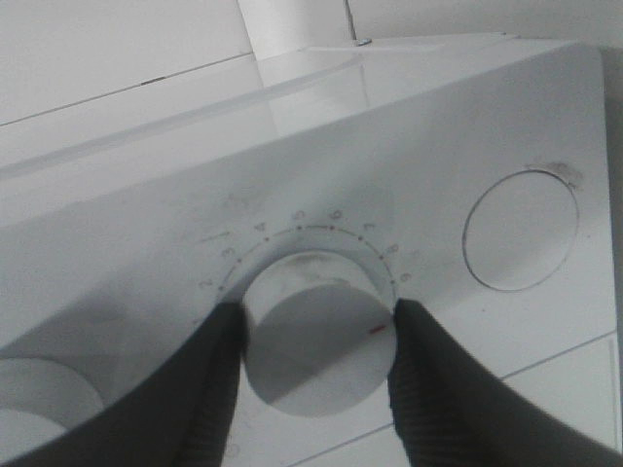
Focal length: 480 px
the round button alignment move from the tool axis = 5.8cm to the right and 1.9cm up.
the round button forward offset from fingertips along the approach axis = 2.2cm.
